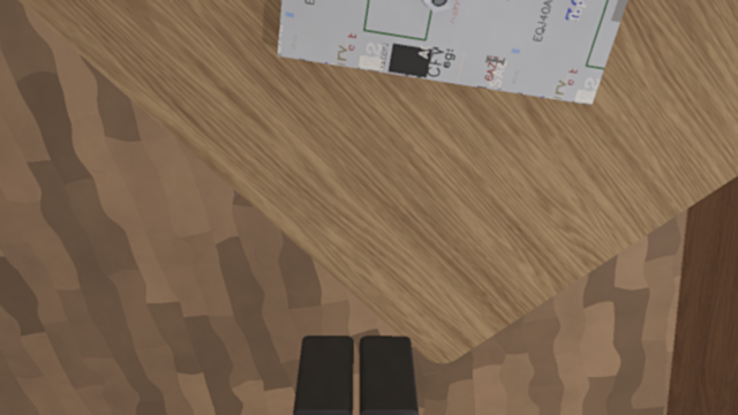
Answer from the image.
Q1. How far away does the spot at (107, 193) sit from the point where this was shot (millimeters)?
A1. roughly 444 mm

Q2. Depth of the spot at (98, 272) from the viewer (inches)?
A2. roughly 18.8 in

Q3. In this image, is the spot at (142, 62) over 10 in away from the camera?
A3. yes

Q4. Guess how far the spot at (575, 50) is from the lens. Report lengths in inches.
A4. roughly 14.7 in

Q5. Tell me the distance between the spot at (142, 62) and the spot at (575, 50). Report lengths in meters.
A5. roughly 0.280 m

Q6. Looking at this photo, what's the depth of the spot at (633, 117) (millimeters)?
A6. roughly 412 mm

